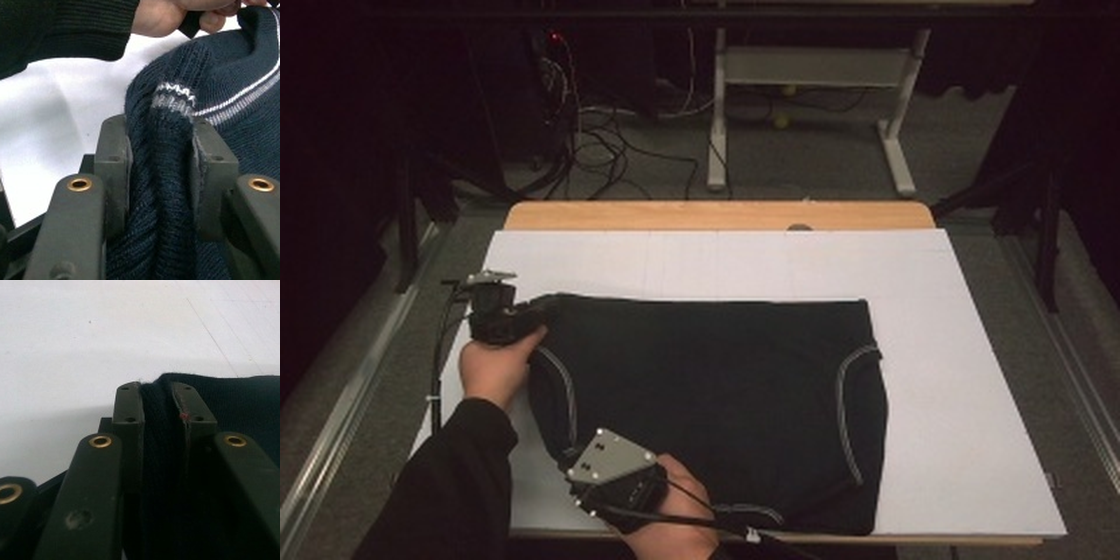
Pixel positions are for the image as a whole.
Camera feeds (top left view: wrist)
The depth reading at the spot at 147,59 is 26.4 cm.
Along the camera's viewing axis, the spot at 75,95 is 22.7 cm out.
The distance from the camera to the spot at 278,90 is 20.1 cm.
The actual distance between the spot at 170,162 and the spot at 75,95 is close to 14.9 cm.
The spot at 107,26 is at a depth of 15.9 cm.
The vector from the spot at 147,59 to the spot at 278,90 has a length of 11.4 cm.
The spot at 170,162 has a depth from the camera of 9.7 cm.
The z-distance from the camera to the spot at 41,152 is 19.3 cm.
